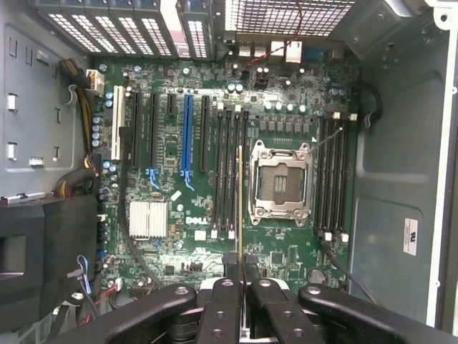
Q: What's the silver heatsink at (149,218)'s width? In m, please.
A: 0.047 metres
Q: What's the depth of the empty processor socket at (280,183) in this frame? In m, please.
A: 0.344 metres
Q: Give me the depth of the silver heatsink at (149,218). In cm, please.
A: 34.0 centimetres
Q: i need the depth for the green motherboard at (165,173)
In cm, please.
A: 34.5 centimetres
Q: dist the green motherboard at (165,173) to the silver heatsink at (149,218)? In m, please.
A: 0.059 metres
